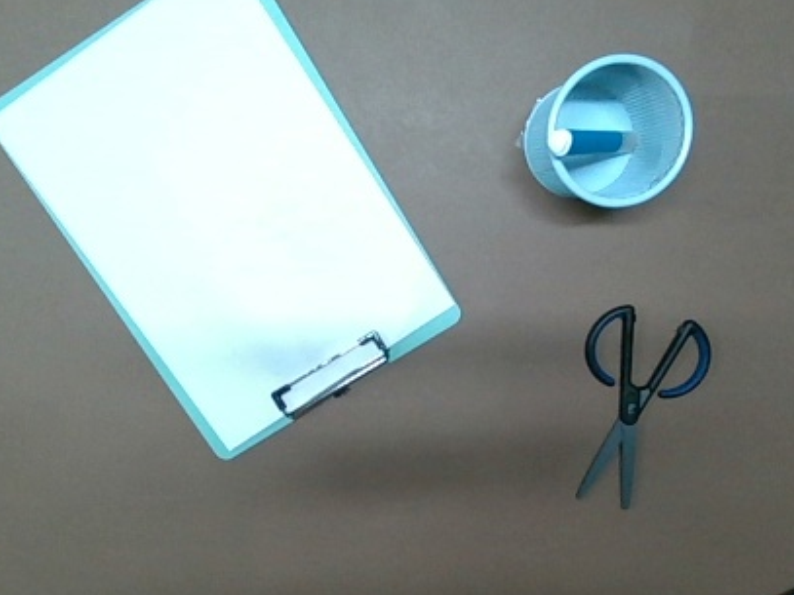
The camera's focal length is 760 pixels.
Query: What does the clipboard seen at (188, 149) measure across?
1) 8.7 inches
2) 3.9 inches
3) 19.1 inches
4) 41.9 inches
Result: 1)
